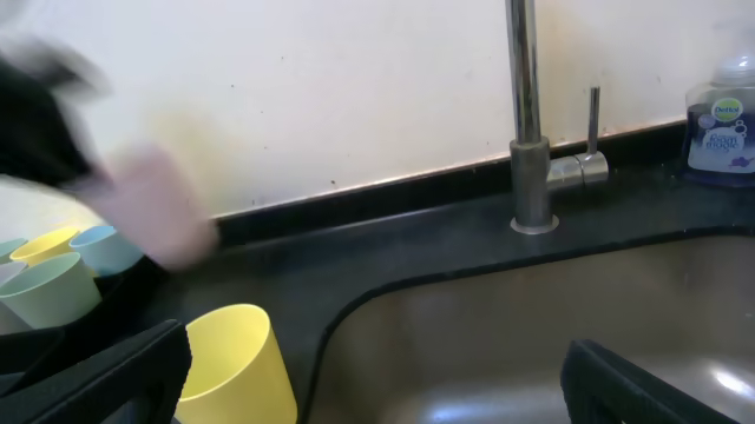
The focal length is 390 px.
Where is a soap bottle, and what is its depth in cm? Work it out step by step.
Pixel: (720, 141)
Endpoints: (718, 66), (718, 184)
Size in the image = 184 − 66 = 118 px
Real size ≈ 11.7 cm
Distance = focal length × real size ÷ size in the image = 390 × 11.7 ÷ 118 = 38.7 cm
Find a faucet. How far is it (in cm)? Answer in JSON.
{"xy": [540, 174], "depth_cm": 37.6}
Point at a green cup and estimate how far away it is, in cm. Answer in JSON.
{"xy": [51, 295], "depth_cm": 38.3}
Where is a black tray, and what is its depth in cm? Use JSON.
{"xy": [40, 352], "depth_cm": 38.1}
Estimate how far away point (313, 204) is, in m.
0.498
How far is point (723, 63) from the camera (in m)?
0.378
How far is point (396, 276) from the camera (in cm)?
39.1
